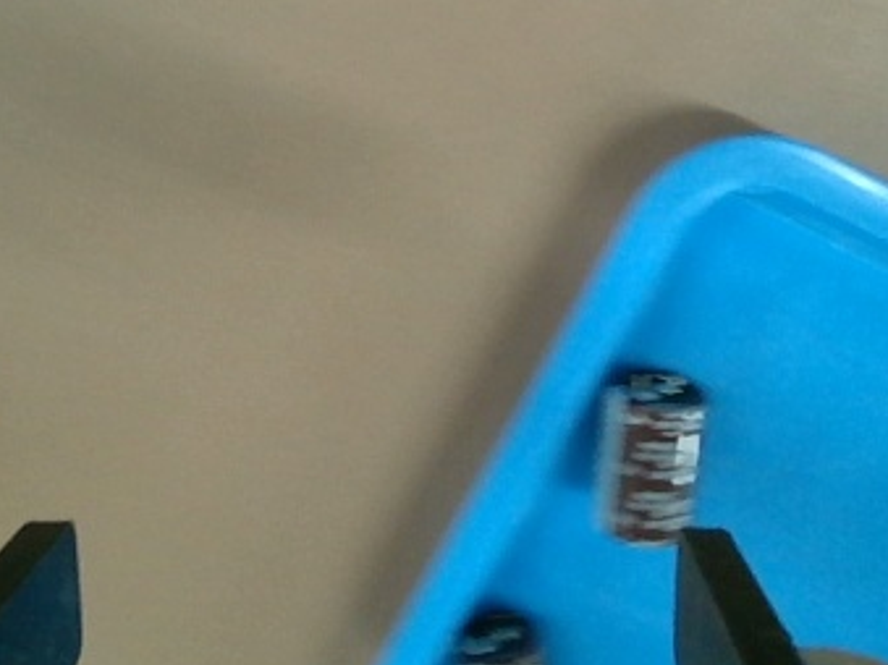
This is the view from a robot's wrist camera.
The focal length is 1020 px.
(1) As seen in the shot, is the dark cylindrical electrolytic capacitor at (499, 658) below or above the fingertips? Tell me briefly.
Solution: The dark cylindrical electrolytic capacitor at (499, 658) appears below the fingertips in the shot.
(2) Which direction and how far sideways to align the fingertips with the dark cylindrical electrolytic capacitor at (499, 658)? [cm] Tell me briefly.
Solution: Close to 2.8 centimetres right.
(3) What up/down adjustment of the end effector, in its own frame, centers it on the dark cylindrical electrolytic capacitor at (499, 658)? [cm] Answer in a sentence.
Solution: Go 9.7 centimetres down.
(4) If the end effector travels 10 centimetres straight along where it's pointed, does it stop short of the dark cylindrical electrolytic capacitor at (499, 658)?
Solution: yes
